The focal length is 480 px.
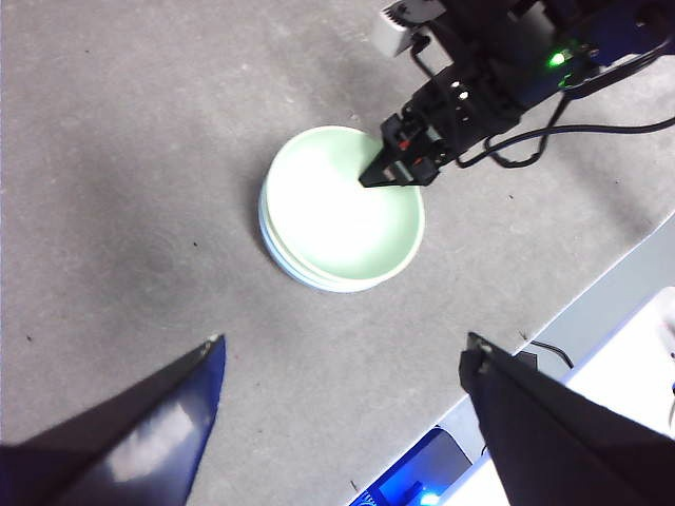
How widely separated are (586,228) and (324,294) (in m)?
0.331

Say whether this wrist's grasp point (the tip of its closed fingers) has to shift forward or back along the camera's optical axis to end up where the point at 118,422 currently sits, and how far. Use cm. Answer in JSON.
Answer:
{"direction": "back", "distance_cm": 4.8}

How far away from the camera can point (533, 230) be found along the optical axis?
54.5cm

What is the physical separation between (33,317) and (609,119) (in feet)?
2.318

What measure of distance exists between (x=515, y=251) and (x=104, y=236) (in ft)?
1.349

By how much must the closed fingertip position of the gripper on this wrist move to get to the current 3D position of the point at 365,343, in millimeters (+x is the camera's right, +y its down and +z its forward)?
(19, 56, 309)

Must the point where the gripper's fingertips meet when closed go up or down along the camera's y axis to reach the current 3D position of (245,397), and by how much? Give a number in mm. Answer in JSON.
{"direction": "down", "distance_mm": 93}

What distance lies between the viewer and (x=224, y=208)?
1.514 ft

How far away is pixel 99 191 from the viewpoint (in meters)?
0.439

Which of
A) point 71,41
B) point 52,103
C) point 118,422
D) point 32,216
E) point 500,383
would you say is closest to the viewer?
point 118,422

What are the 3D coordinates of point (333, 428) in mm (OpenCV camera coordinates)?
(-10, 148, 405)

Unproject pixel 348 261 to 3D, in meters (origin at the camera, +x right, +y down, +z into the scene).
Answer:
(0.003, 0.008, 0.435)

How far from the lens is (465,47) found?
0.325 meters

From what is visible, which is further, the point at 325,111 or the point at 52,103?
the point at 325,111

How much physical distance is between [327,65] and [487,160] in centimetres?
22.2

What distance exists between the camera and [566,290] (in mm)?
521

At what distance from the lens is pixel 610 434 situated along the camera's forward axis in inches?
3.11

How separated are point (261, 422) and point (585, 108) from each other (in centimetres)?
58.2

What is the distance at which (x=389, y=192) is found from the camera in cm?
45.1

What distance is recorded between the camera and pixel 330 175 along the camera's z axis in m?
0.462

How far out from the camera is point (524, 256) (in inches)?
20.74

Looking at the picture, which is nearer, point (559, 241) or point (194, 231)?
point (194, 231)

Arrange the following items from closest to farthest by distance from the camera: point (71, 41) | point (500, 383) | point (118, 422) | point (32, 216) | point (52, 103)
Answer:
point (118, 422)
point (500, 383)
point (32, 216)
point (52, 103)
point (71, 41)

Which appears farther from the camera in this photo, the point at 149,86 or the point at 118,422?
the point at 149,86

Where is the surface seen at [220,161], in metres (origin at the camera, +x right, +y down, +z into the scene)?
(-0.125, -0.092, 0.482)

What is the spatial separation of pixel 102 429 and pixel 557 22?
1.024ft

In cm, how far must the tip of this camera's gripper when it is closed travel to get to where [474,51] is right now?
26.4
